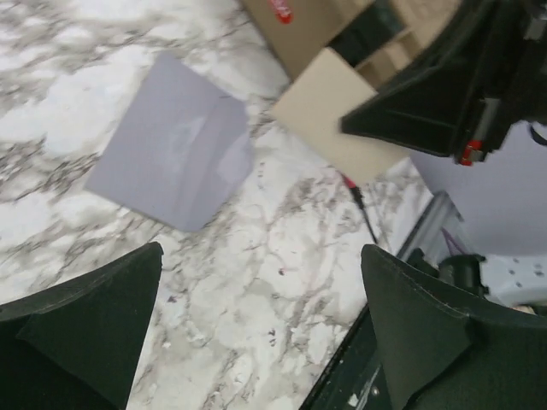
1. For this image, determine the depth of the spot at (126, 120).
It's 38.7cm away.
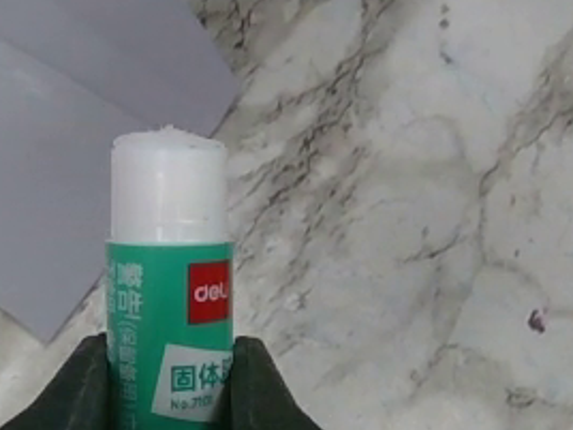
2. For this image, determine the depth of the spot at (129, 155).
It's 12.1cm away.
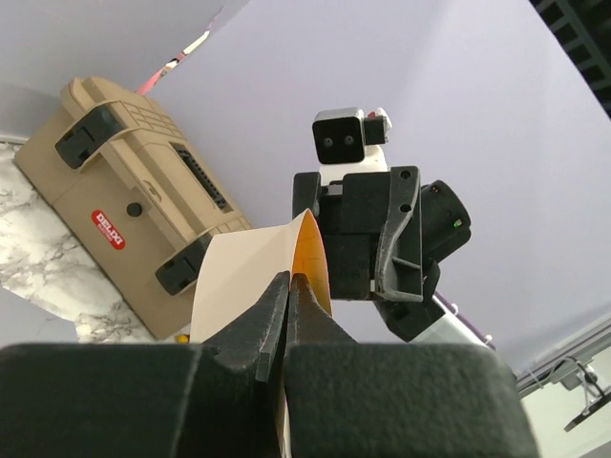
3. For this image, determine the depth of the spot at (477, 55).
It's 77.1cm away.
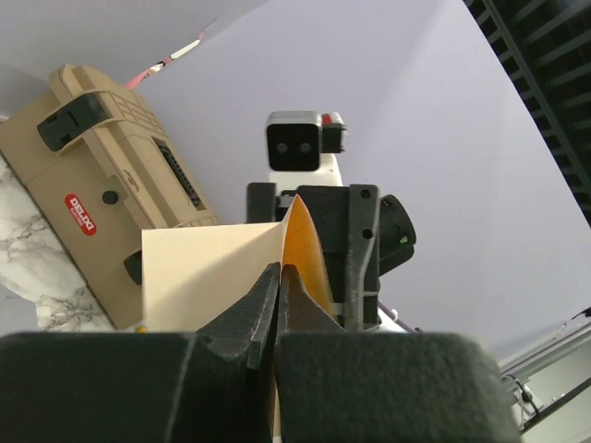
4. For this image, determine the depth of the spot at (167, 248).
It's 15.5cm away.
